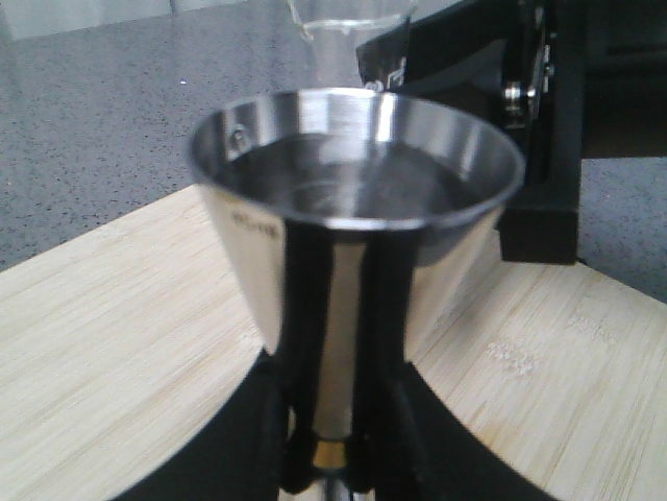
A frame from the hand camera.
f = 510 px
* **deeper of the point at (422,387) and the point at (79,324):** the point at (79,324)
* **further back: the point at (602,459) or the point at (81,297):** the point at (81,297)
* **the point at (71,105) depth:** 15 in
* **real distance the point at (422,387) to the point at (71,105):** 15 in
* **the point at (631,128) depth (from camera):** 6 in
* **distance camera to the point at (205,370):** 8 in
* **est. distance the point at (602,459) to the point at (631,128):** 4 in
